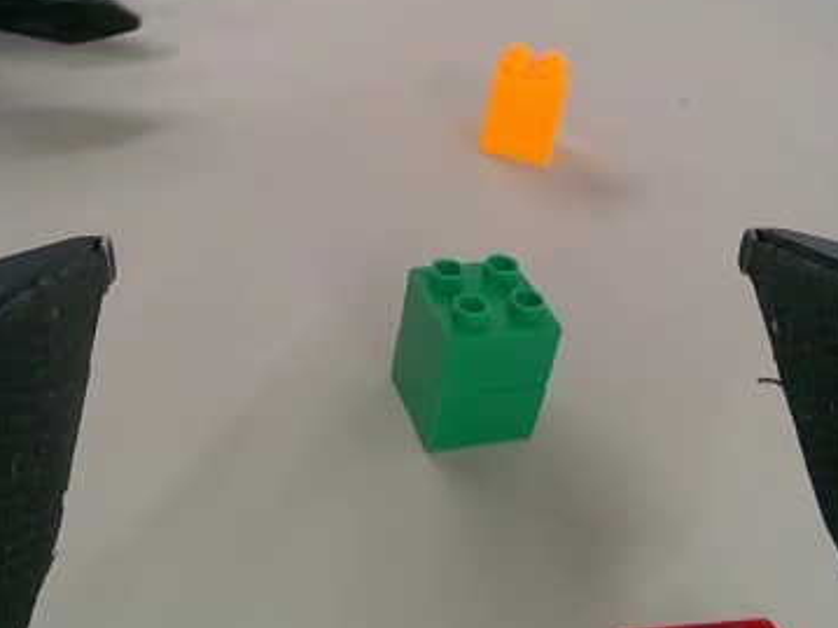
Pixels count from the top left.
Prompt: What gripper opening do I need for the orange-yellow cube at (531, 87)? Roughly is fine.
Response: 3 centimeters

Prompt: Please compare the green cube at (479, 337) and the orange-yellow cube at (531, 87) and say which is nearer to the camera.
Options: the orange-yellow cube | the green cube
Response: the green cube

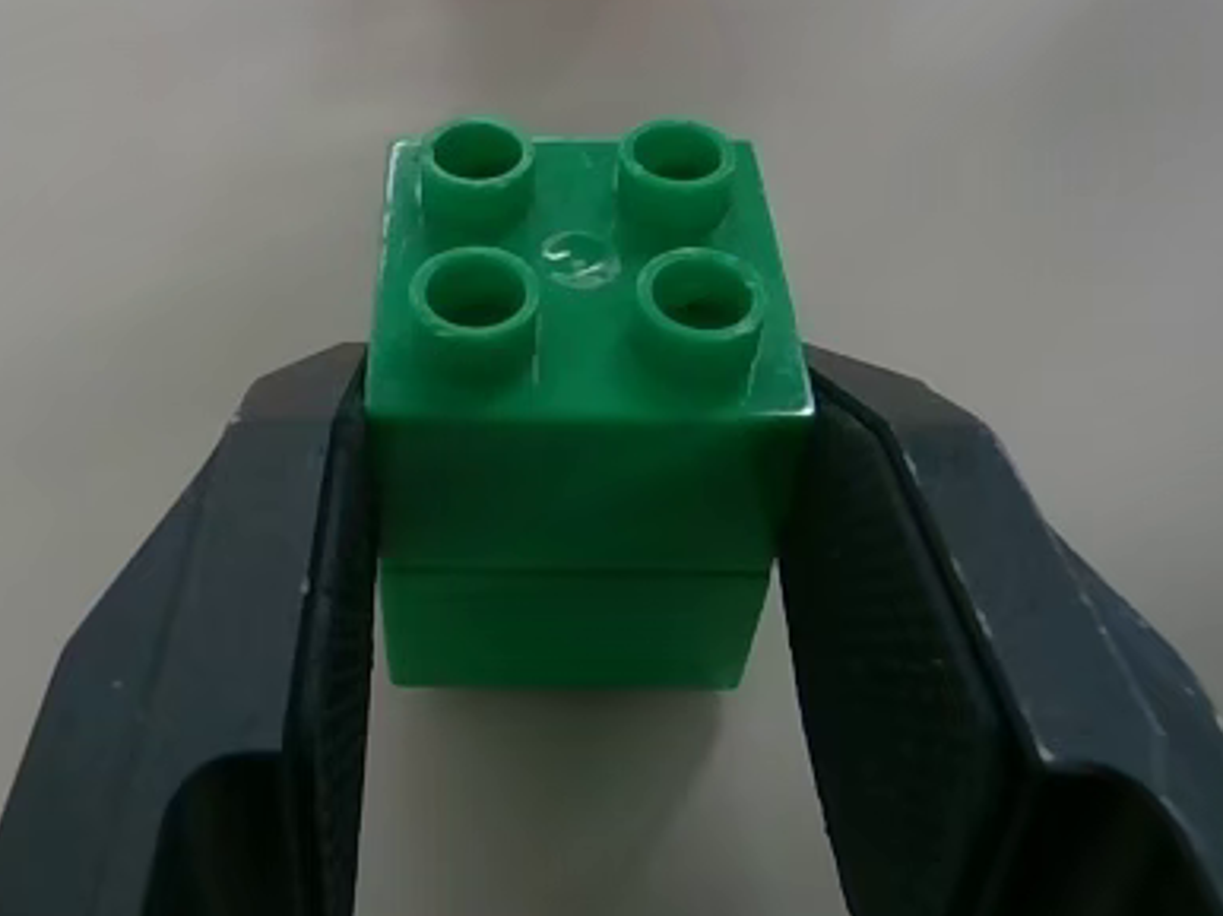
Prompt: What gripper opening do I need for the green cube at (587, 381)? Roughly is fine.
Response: 3 centimeters

